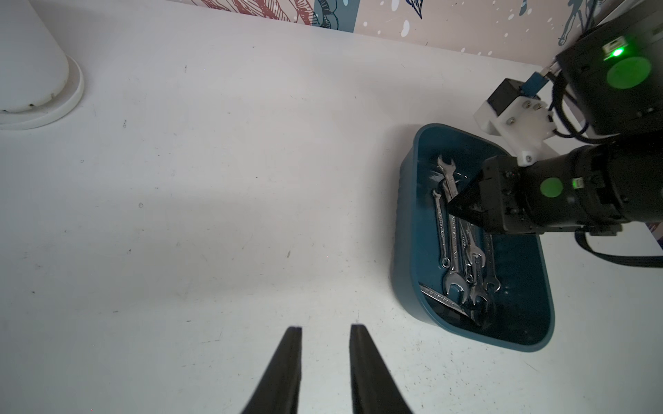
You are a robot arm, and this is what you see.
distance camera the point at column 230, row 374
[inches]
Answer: Around 8.4 inches.
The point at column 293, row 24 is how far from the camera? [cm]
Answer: About 44.0 centimetres from the camera.
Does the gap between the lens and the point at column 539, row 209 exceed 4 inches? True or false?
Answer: true
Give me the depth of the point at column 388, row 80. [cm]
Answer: Somewhere near 43.7 centimetres.
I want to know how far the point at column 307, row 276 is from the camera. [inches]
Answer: Somewhere near 10.3 inches.
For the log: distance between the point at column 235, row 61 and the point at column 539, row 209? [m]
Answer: Around 0.424 metres, point to point.
